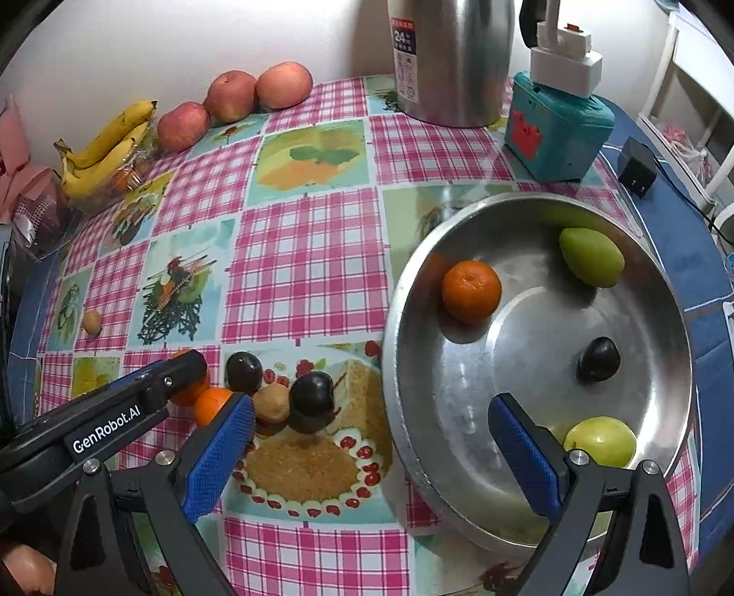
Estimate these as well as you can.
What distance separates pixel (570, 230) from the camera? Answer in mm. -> About 168 millimetres
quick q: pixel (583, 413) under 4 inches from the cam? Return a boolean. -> False
